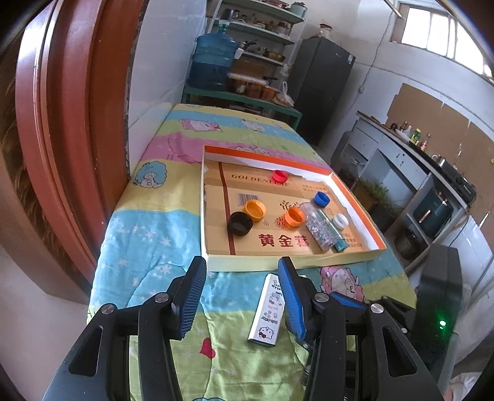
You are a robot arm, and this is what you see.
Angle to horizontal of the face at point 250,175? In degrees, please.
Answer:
1
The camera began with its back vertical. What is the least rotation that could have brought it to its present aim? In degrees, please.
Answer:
37
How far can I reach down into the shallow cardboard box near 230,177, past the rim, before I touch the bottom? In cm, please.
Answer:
2.5
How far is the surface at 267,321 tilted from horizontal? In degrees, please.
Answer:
2
